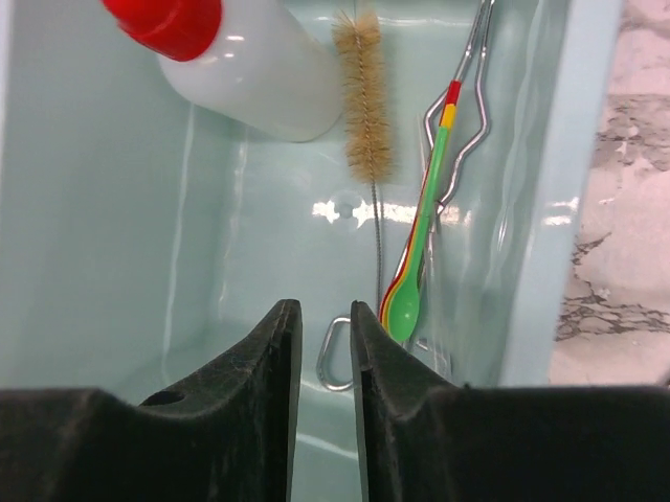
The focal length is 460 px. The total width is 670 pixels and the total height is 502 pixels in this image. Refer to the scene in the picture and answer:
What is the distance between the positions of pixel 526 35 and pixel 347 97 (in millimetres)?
99

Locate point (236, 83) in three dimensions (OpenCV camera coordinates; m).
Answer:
(-0.042, -0.071, 0.192)

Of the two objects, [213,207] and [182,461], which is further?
[213,207]

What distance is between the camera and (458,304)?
25.6 cm

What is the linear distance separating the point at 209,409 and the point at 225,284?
0.833 feet

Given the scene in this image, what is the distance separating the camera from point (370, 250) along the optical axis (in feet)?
0.89

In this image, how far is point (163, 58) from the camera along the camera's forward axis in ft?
0.61

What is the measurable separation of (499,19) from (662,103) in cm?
9.1

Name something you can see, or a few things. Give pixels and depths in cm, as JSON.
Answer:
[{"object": "bottle", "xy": [261, 73], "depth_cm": 19.5}, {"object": "spoons", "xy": [404, 298], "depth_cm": 25.6}, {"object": "tub", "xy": [537, 209], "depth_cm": 11.1}, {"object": "brush", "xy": [365, 94], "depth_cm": 25.5}]

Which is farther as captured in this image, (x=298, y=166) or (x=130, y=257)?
(x=298, y=166)

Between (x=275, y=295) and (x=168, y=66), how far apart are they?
15.5cm

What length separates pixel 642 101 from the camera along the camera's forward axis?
22.4 cm

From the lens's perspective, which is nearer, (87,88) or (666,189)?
(87,88)

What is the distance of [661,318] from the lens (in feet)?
0.74

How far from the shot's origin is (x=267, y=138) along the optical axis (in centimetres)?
29.1

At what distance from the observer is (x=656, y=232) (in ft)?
0.74

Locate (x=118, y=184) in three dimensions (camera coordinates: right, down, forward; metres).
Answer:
(-0.107, -0.033, 0.226)

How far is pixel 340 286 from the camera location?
0.28 metres
